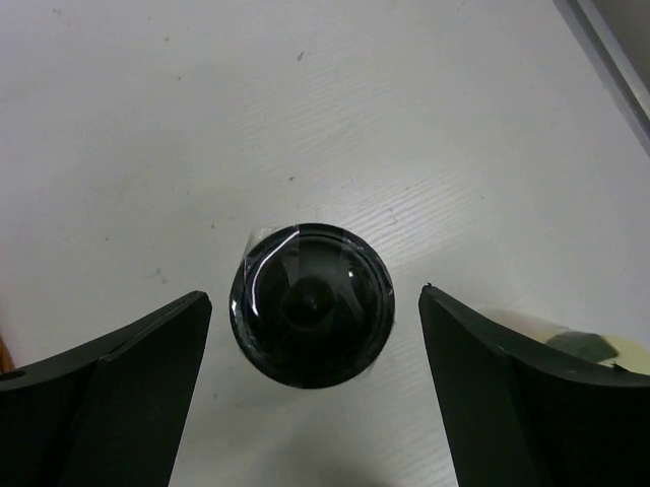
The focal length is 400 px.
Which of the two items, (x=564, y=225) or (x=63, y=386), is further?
(x=564, y=225)

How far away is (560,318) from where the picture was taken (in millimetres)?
257

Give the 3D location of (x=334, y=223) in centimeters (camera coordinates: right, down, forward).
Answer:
(0.5, -1.5, 26.4)

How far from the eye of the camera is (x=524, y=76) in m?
0.283

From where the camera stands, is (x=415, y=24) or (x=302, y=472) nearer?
(x=302, y=472)

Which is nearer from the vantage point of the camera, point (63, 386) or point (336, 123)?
point (63, 386)

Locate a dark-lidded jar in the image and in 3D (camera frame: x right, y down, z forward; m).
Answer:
[310, 305], at (-0.005, 0.016, 0.111)

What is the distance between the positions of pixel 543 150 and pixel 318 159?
0.156m

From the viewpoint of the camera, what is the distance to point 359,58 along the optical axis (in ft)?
0.929

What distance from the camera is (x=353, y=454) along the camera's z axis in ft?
0.796

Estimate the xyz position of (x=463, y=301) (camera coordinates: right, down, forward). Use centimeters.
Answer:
(8.8, 3.5, 25.8)

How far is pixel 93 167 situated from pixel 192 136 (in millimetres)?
69

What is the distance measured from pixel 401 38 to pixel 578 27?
13.2 cm

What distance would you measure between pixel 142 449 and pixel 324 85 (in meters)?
0.249

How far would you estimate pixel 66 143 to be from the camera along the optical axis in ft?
0.887

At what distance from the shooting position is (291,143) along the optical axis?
0.272m

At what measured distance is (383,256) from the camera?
0.261 meters

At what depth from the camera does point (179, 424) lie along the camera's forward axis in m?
0.118
